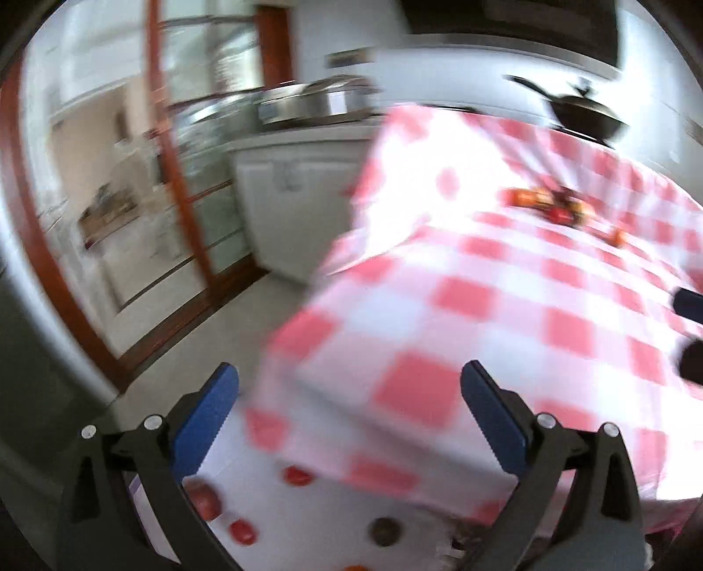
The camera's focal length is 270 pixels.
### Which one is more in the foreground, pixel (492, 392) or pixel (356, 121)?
pixel (492, 392)

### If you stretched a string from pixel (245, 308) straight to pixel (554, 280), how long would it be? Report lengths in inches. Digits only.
52.9

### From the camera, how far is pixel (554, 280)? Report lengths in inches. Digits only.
9.7

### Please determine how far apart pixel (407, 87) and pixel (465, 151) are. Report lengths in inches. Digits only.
35.7

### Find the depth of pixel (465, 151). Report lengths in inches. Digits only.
14.6

